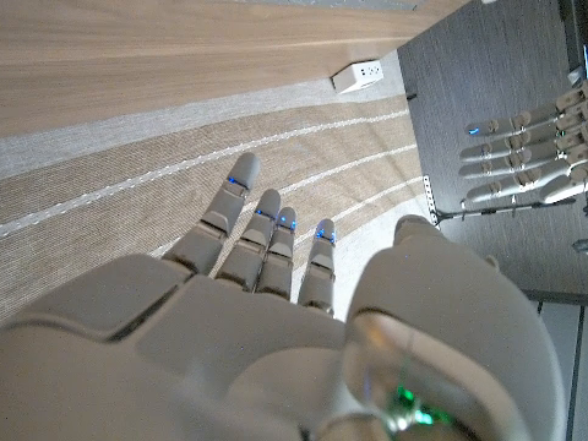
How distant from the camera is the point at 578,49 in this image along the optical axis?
1233mm

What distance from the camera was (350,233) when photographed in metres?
0.73

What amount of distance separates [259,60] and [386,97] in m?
0.57

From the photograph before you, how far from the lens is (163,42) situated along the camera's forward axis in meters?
0.31

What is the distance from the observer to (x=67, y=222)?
1.290 ft

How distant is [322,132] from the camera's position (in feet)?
2.32

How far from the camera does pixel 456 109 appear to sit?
1.67 m

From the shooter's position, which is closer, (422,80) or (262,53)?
(262,53)

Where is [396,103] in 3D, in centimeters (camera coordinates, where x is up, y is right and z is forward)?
(36.1, 34.5, 90.6)

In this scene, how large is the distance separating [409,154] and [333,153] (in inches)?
15.21

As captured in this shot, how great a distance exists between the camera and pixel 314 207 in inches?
26.00

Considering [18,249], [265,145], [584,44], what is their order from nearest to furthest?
[18,249] → [265,145] → [584,44]

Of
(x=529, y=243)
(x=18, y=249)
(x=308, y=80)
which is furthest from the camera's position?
(x=529, y=243)

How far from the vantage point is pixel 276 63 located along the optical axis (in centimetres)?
49.2

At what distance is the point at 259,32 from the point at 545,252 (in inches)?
80.84

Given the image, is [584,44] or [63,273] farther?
[584,44]

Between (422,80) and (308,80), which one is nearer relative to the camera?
(308,80)

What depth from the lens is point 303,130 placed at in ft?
2.19

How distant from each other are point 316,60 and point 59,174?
0.48 meters

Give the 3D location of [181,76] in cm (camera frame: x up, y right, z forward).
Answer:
(18.8, -15.7, 40.1)

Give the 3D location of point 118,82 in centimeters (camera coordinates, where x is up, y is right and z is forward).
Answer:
(15.5, -21.4, 35.1)

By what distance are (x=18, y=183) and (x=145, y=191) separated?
0.14 metres

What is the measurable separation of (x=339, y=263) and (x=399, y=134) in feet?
1.66
